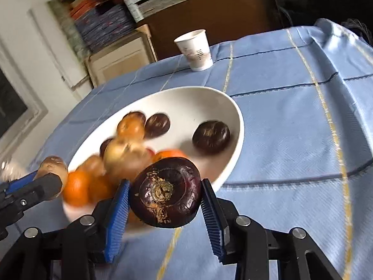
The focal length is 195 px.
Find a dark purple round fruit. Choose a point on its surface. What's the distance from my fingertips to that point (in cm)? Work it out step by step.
Where the fingertips would meet: at (167, 188), depth ≈ 12.9 cm
Dark purple round fruit: at (166, 196), depth ≈ 10.8 cm
Ahead = object depth − fingertip depth = 10.8 − 12.9 = -2.1 cm
Right of the fingertips ≈ -0.1 cm
Down from the fingertips ≈ -0.1 cm
Total distance = √(ahead² + right² + down²) = √((-2.1)² + (-0.1)² + (-0.1)²) = 2.1 cm
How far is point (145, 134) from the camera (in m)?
0.290
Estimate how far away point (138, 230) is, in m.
0.145
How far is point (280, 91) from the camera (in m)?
0.252
